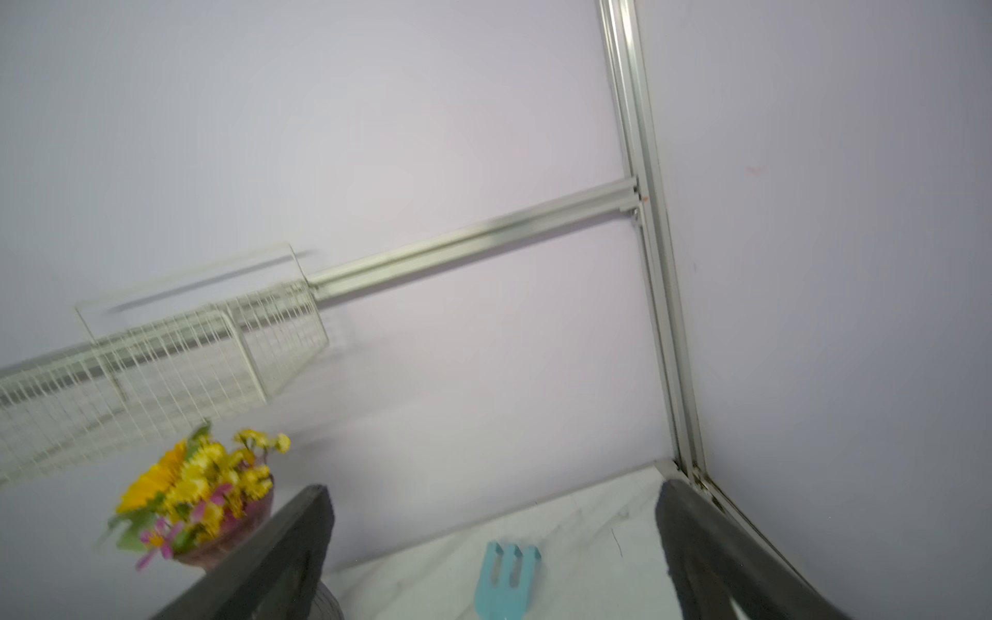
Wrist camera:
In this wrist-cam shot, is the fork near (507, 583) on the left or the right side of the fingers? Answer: right
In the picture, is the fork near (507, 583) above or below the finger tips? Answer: below
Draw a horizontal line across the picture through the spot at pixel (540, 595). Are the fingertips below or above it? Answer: above
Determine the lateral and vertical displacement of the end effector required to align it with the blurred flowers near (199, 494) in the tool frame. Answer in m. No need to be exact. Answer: left: 0.27 and down: 0.20
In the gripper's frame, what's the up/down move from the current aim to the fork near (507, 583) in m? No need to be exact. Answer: down: 0.36
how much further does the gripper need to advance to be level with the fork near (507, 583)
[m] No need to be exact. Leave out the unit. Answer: 0.16
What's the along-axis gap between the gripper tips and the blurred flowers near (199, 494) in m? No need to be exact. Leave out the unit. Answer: 0.15
